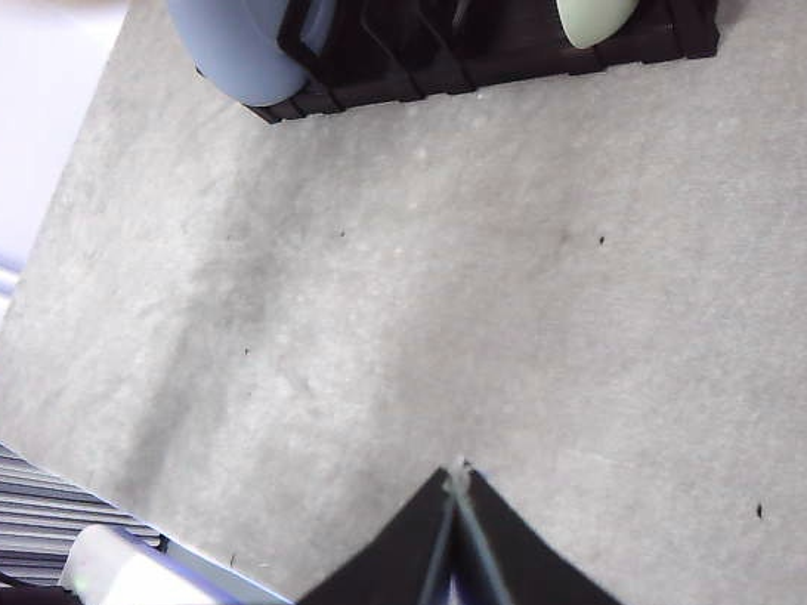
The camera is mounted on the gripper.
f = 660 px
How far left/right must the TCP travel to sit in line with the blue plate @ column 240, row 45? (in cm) I'd say 15.7 cm to the left.
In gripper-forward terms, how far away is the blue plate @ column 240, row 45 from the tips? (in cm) Close to 40.4 cm.
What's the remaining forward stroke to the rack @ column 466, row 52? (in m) About 0.394 m, forward only.
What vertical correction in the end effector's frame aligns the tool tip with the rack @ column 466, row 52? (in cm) Move 9.9 cm up.
